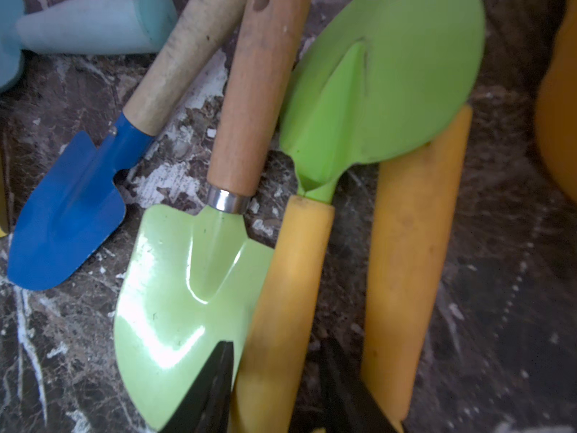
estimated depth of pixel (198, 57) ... 11 cm
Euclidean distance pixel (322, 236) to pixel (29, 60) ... 22 cm
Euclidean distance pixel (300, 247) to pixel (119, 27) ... 12 cm
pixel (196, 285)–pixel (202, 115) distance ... 8 cm
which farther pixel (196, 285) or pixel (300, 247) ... pixel (196, 285)
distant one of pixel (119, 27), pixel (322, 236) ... pixel (119, 27)
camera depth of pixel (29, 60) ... 15 cm
